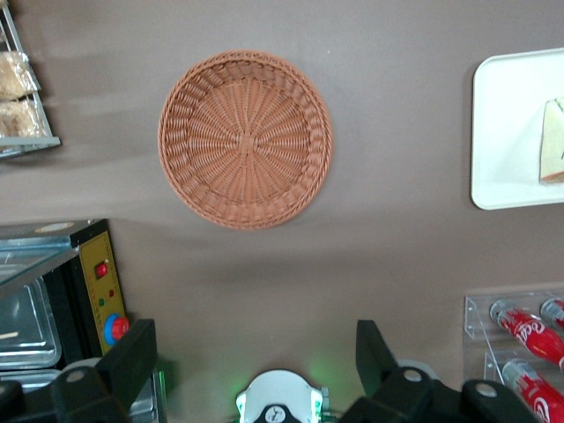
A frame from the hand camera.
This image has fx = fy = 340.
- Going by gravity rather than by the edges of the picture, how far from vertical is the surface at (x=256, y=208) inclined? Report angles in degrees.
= 50
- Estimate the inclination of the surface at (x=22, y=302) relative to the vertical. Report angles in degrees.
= 85
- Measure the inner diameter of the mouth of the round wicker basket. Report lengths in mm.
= 277
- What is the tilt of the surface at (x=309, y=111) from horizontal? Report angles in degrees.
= 48
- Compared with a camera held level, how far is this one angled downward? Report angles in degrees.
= 77
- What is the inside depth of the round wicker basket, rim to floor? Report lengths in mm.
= 42
